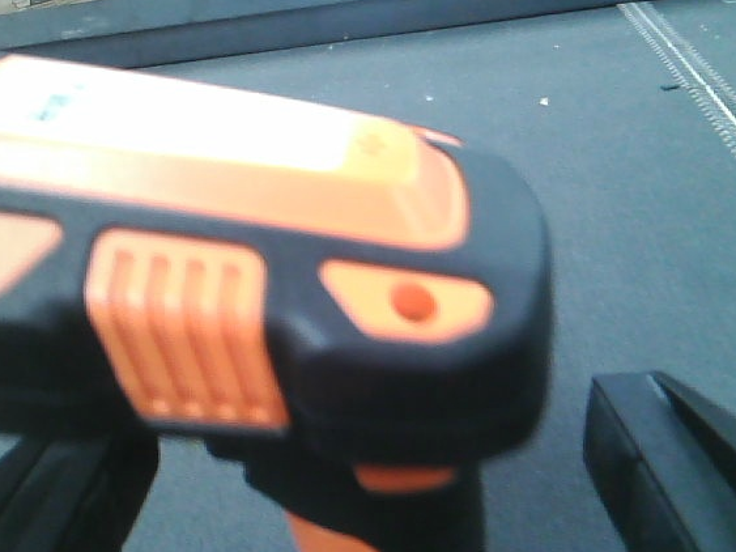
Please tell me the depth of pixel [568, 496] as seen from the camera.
238 mm.
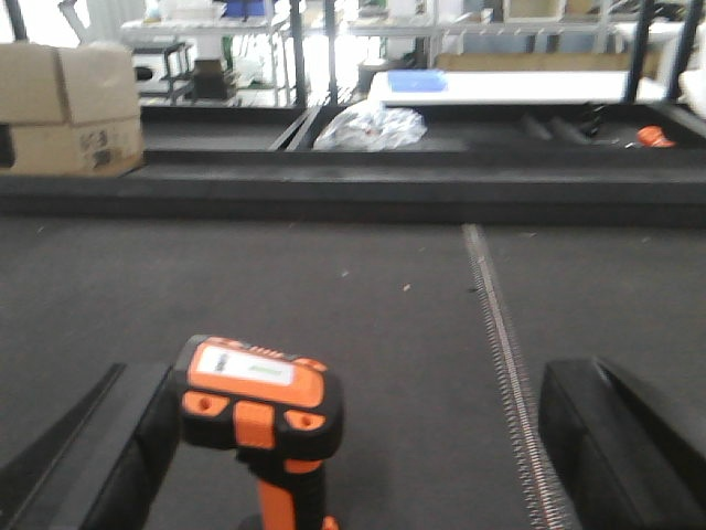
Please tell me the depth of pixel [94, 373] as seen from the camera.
608 mm.
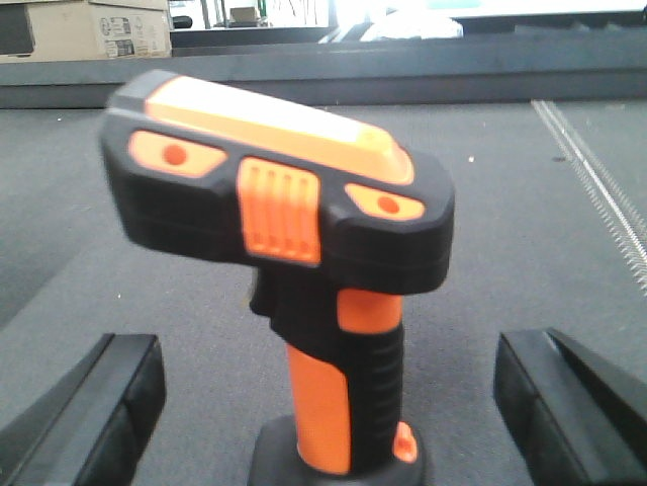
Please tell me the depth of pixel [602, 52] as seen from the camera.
670 mm.
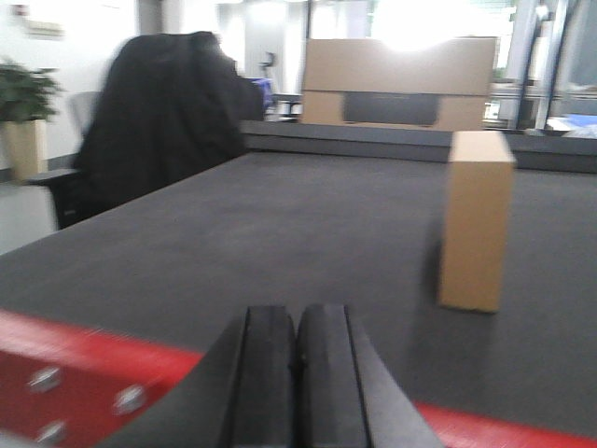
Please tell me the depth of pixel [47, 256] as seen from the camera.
561 mm.
